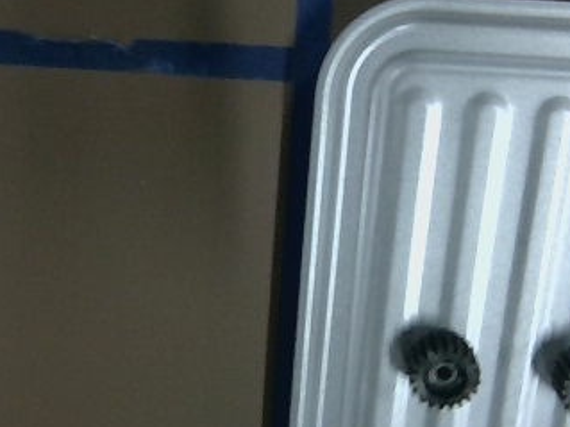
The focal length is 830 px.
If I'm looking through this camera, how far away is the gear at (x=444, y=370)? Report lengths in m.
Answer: 0.251 metres.
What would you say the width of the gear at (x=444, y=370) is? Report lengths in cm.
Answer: Just about 2.0 centimetres.
